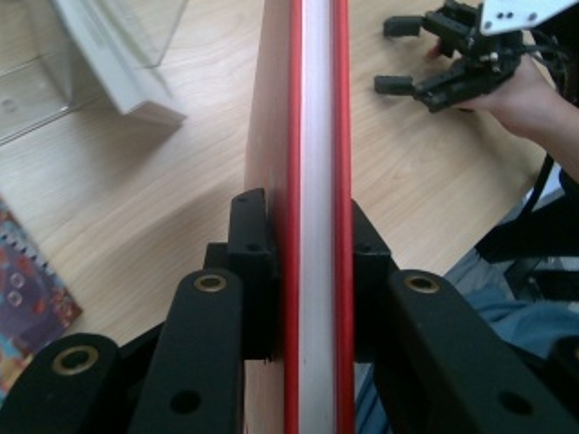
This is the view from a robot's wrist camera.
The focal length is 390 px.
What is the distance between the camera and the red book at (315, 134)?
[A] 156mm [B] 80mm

[B]

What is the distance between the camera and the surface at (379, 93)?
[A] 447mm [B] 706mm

[A]

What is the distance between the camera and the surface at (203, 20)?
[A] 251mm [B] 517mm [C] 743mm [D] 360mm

[D]

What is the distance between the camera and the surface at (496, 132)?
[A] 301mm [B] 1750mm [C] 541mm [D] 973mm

[C]

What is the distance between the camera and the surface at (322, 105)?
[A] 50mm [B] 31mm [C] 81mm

[C]

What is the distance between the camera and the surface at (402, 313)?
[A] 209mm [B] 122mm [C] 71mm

[C]

